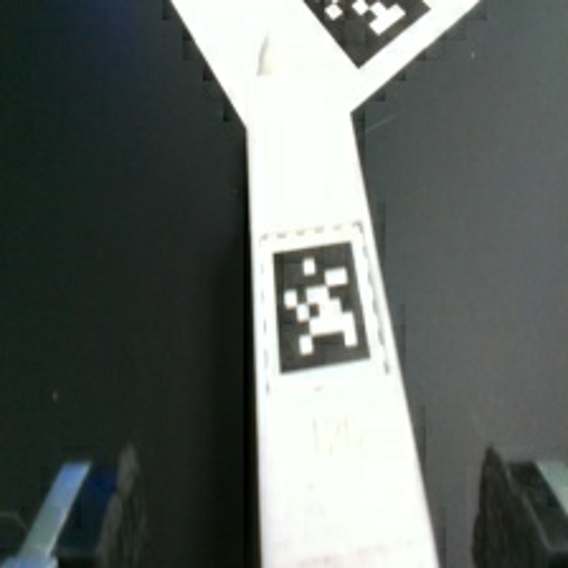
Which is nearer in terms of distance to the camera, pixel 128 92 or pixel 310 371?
pixel 310 371

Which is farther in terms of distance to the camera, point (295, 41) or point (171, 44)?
point (171, 44)

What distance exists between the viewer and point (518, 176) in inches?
5.95

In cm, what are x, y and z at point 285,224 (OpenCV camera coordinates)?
(-0.1, -0.8, 10.2)

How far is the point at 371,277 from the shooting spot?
95 mm

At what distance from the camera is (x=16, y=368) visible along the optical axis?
12.1 centimetres

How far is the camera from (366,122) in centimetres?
16.3

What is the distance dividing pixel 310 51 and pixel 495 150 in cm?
7.7

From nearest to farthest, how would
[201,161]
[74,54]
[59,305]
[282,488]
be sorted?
[282,488] → [59,305] → [201,161] → [74,54]

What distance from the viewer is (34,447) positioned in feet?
0.366

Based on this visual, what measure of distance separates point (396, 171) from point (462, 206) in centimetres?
2.4

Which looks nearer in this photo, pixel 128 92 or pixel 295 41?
pixel 295 41

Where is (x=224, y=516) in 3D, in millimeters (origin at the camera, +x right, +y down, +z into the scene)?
(-17, 35, 104)

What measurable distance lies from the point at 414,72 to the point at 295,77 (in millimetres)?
70

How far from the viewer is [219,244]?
0.457ft

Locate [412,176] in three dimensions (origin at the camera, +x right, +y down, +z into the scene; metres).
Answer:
(0.047, -0.022, 0.151)

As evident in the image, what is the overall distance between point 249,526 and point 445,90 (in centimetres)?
13.0

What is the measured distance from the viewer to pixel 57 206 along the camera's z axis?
0.480 ft

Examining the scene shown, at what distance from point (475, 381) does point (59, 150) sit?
0.157 meters

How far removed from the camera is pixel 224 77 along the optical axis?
0.176 m

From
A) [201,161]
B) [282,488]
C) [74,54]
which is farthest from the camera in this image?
[74,54]

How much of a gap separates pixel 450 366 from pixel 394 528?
5.8cm

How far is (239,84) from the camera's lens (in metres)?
0.173
